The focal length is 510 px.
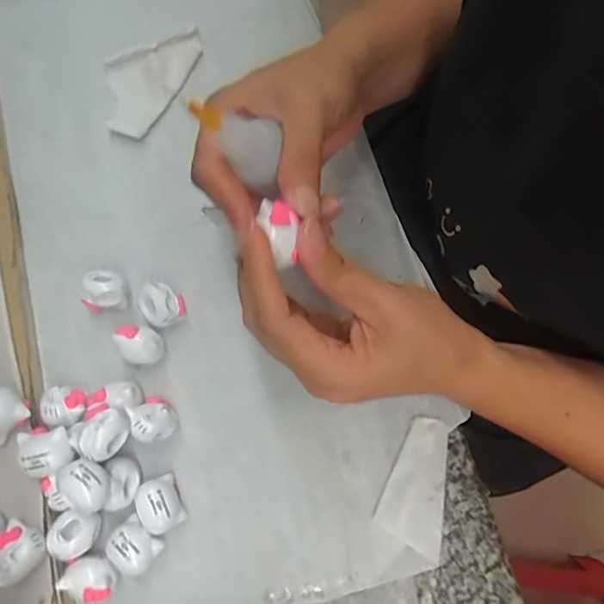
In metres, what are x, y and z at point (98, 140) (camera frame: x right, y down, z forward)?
(-0.127, -0.101, 0.317)

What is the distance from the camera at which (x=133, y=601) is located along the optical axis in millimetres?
256

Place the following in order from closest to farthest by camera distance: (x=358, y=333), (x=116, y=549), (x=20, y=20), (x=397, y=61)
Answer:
(x=358, y=333) < (x=116, y=549) < (x=397, y=61) < (x=20, y=20)

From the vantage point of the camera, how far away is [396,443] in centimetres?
27.5

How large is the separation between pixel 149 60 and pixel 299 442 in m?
0.253

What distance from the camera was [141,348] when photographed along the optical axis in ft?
0.878

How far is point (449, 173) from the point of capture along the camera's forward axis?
29.0cm

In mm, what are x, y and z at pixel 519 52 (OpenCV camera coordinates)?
(101, -117, 237)

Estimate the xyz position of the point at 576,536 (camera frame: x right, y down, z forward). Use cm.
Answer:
(55.2, 47.1, 101.9)

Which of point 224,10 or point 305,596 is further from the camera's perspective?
point 224,10

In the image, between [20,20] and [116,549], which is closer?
[116,549]

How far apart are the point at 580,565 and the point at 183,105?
3.585ft

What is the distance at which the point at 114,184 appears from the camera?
1.020 feet

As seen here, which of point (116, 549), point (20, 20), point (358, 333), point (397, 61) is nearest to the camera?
point (358, 333)

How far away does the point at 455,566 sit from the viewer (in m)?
0.266

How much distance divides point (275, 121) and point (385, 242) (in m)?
0.115

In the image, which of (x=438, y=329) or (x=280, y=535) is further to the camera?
(x=280, y=535)

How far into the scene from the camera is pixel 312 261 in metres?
0.202

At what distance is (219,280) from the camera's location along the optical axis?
294 mm

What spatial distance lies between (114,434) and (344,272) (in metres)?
0.136

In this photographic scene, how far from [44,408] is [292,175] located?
16.9cm

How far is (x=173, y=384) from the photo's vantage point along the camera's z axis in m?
0.283
